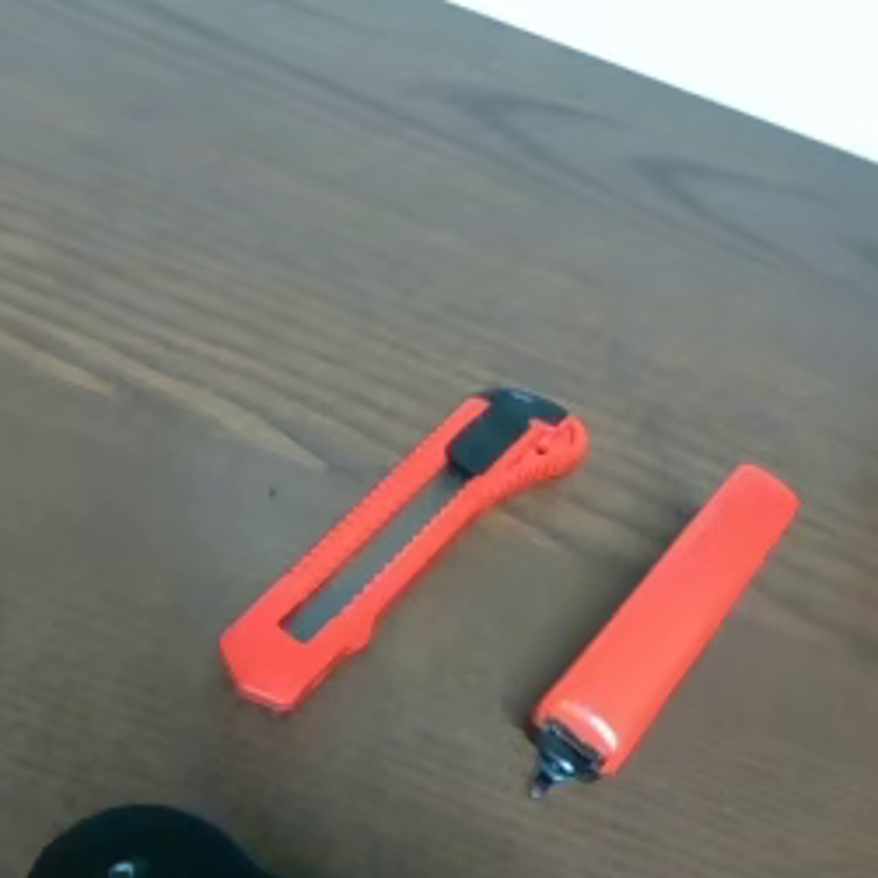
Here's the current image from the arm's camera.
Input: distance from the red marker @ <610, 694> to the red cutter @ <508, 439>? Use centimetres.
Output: 9.6 cm.
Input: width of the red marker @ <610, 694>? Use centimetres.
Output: 2.1 cm.
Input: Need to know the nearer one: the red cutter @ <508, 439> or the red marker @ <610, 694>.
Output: The red marker.
